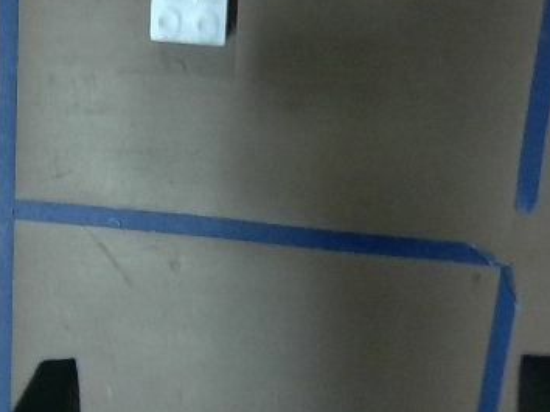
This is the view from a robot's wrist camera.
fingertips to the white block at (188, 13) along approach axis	14.9 centimetres
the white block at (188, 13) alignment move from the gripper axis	Left by 3.8 centimetres / up by 8.1 centimetres
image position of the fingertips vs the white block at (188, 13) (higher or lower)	Lower
